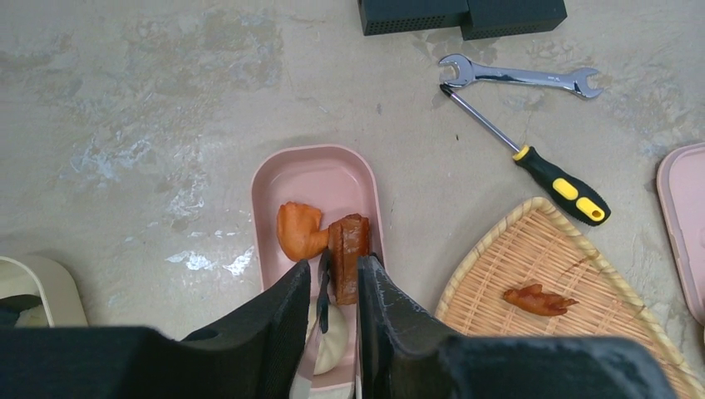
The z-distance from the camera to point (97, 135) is 31.2 centimetres.
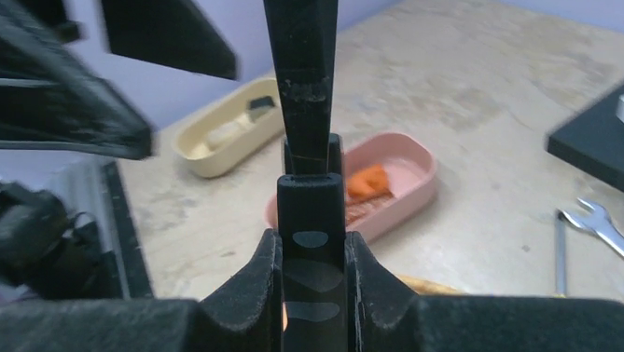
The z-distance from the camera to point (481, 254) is 37.8 centimetres.
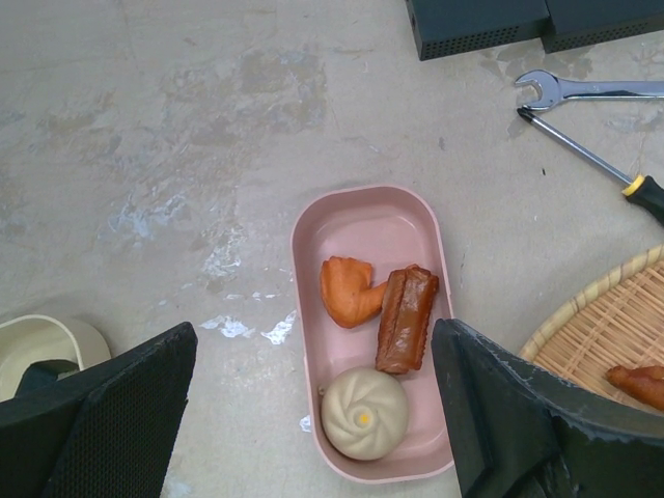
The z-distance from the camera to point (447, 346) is 13.2 centimetres.
